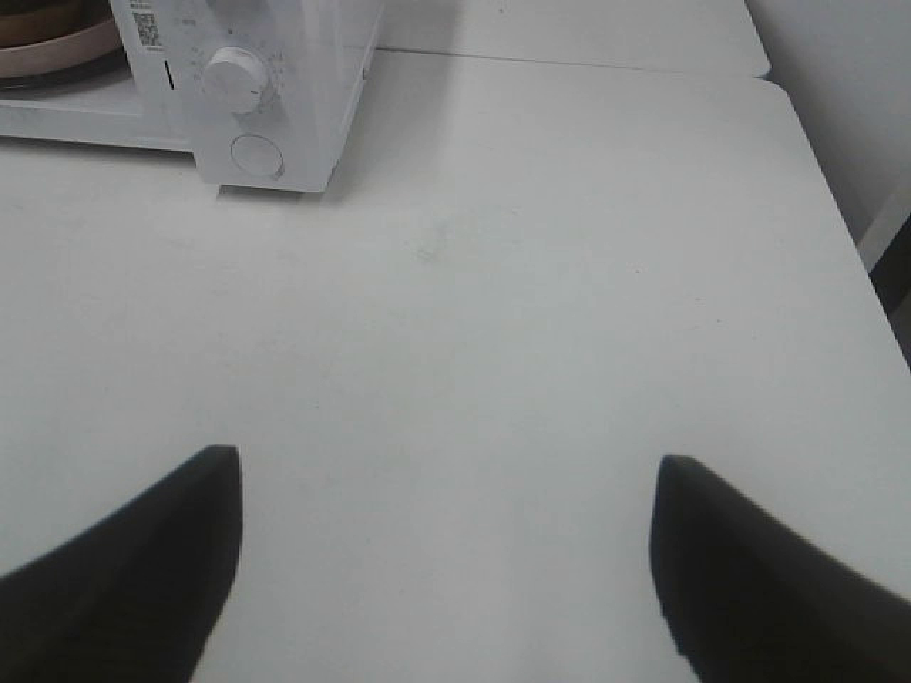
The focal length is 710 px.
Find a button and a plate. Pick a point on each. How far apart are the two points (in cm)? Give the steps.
Button: at (255, 155), depth ≈ 50.1 cm
Plate: at (43, 51), depth ≈ 51.4 cm
Offset in the image plane ≈ 17.3 cm
Depth offset = 51.4 − 50.1 = 1.3 cm
Straight-line distance = √(offset in the image plane² + depth offset²) = √(17.3² + 1.3²) = 17.3 cm
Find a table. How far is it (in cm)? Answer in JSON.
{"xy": [570, 285], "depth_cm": 48.4}
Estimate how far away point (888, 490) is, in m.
0.387
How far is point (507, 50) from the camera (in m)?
0.692
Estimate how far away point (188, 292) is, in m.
0.469
